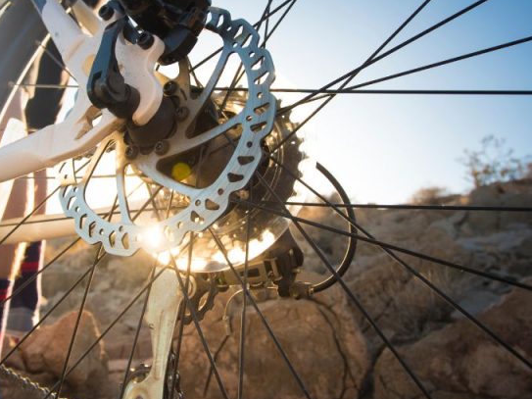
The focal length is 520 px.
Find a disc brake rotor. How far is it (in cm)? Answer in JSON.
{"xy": [190, 161], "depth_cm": 34.6}
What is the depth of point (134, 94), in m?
0.319
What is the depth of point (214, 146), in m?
0.335
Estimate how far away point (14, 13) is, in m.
0.503
